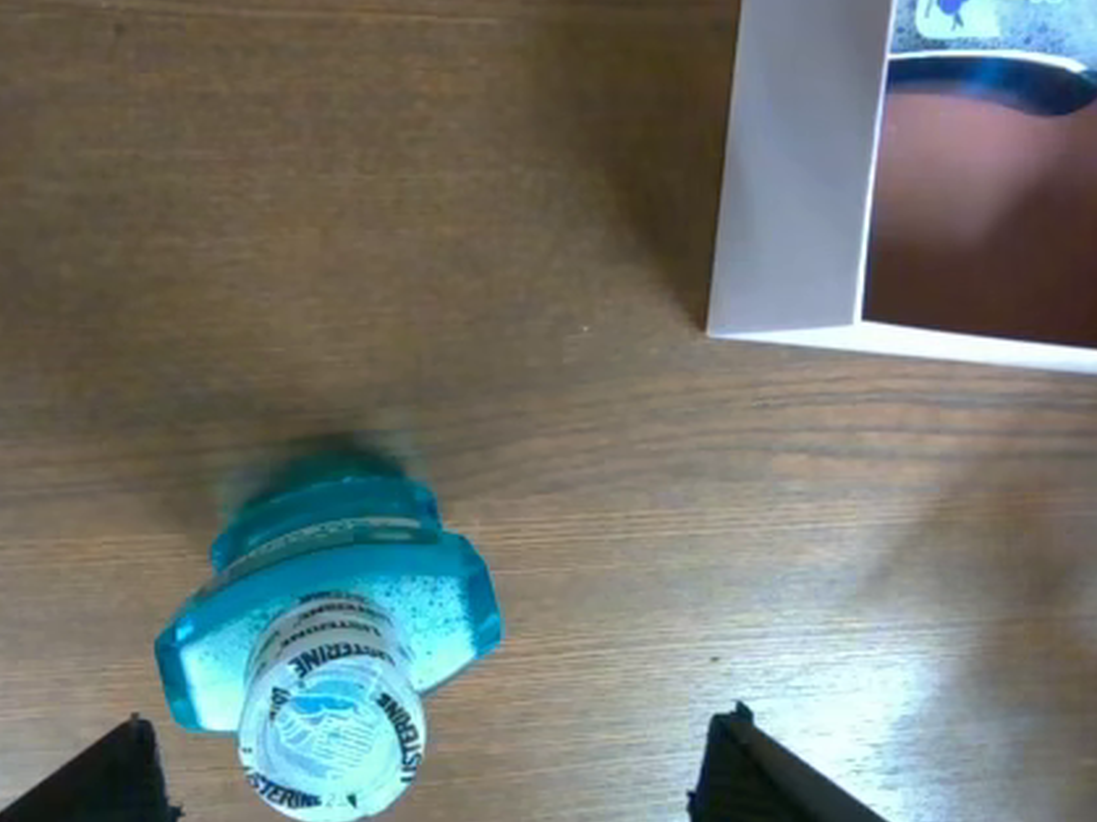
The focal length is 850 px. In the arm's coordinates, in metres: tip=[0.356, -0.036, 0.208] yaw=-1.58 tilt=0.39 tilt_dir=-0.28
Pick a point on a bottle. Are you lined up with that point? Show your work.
Bottle: pixel (341, 616)
Where the gripper would land: (399, 627)
Error right in the picture: about -0.010 m
Error up in the picture: about 0.001 m
Picture right, in the arm's axes = (cos(yaw), sin(yaw)) = (cos(-1.58), sin(-1.58)) = (-0.009, -1.000)
Picture up, in the arm's axes = (-sin(yaw), cos(yaw)) = (1.000, -0.009)
Move = error right * picture right + error up * picture up = -0.010 * (-0.009, -1.000) + 0.001 * (1.000, -0.009) = (0.001, 0.010) m
Goal = tip + move = (0.356, -0.036) + (0.001, 0.010) = (0.357, -0.026) m
Length of the move = sqrt(0.001^2 + 0.010^2) = 0.010 m
Lined up (within 0.02 m)? 0.010 < 0.02, so yes
